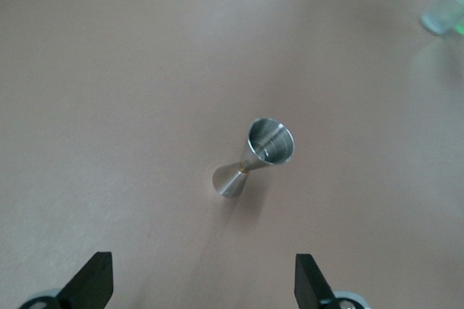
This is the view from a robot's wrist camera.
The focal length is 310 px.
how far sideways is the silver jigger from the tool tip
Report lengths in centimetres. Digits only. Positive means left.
-5.5
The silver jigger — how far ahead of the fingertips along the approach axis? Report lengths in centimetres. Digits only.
14.4
